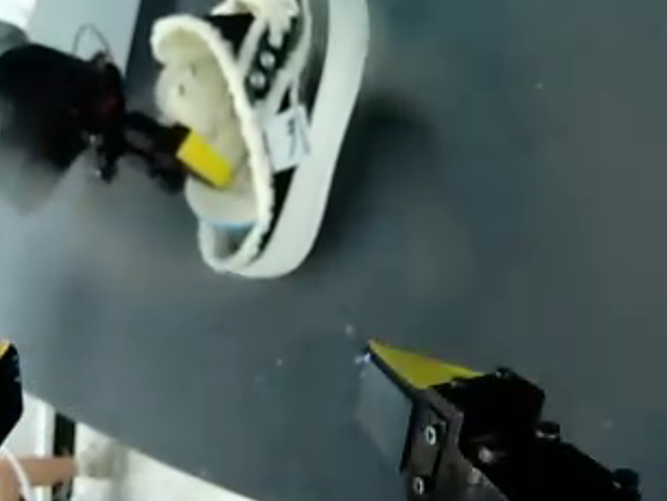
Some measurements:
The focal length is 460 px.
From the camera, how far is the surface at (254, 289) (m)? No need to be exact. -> The surface at (254, 289) sits about 0.34 m away.
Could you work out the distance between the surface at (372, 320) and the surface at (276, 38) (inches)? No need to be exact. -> Roughly 7 in in a straight line.
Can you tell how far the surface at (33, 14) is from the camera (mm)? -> Around 371 mm.
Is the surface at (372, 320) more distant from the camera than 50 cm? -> No
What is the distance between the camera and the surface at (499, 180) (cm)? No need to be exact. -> The depth is 26 cm.
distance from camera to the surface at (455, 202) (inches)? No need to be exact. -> 11 in.
